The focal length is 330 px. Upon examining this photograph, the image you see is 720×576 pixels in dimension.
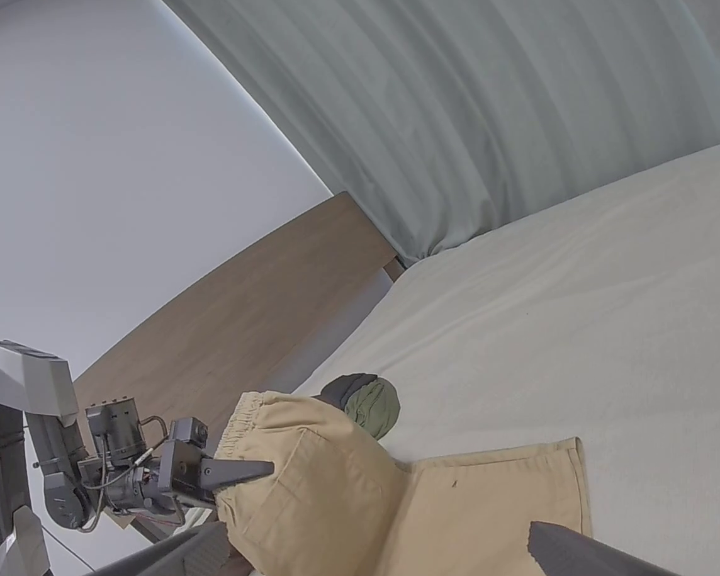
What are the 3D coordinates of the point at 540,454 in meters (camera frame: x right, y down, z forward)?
(0.185, 0.161, 0.272)

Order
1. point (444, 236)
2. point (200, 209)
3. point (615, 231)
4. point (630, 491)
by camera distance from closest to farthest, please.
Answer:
point (630, 491)
point (615, 231)
point (200, 209)
point (444, 236)

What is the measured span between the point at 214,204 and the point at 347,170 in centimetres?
59.8

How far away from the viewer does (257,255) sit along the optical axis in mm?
1192

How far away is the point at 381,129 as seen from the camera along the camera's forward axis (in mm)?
1307

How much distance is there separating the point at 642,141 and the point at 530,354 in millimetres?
906

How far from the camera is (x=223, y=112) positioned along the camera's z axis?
1.406 metres

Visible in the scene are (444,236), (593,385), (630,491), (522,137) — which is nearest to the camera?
(630,491)

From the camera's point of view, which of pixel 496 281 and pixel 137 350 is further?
pixel 137 350

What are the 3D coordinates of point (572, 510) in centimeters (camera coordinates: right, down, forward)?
(18.4, 18.1, 20.2)

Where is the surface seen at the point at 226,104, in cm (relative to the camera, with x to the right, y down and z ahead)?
(-61.6, -88.1, 143.2)

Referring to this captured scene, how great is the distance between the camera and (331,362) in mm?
1010

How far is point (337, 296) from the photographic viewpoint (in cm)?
131.3

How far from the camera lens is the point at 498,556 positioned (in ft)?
0.686

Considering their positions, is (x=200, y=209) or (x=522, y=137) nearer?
(x=522, y=137)

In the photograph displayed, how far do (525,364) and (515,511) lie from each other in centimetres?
22.9

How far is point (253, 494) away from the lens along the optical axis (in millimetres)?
238

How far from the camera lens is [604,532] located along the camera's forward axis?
16.7 centimetres

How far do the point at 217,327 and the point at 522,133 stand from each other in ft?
3.921

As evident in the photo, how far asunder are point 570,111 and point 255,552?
1.279 m

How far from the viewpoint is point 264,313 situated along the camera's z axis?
1.120 metres

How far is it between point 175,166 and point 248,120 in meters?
0.452
